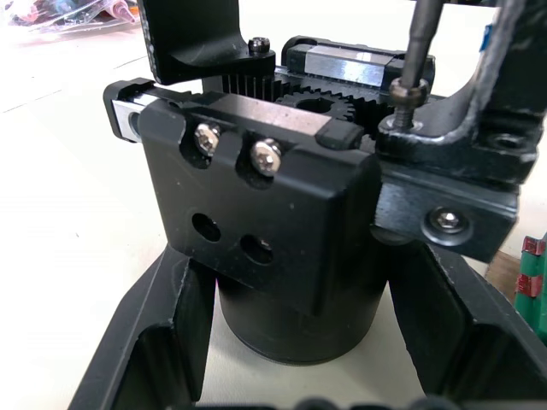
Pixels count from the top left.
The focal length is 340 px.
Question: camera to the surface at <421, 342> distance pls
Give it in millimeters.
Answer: 69 mm

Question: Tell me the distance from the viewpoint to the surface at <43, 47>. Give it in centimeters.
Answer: 31.3 cm

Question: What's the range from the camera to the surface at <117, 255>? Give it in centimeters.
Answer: 11.8 cm

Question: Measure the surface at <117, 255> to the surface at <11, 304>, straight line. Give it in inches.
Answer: 1.3 in

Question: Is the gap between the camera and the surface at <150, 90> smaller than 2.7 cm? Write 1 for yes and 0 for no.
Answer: 0

